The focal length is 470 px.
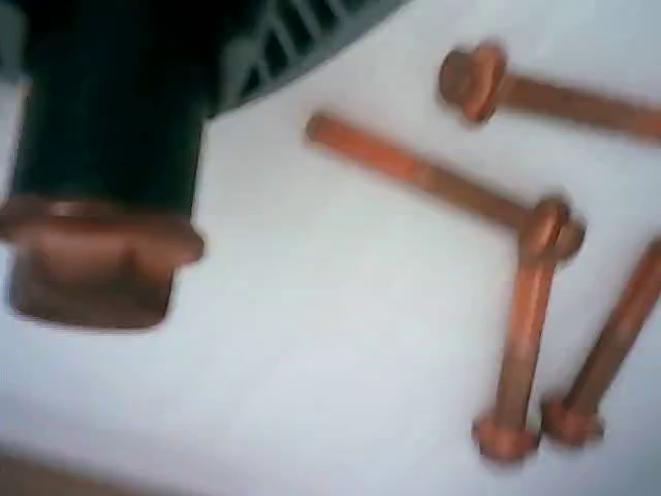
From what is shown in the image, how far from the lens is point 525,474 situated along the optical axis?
0.643ft

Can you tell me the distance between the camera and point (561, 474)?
196 mm

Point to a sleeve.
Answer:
(108, 115)
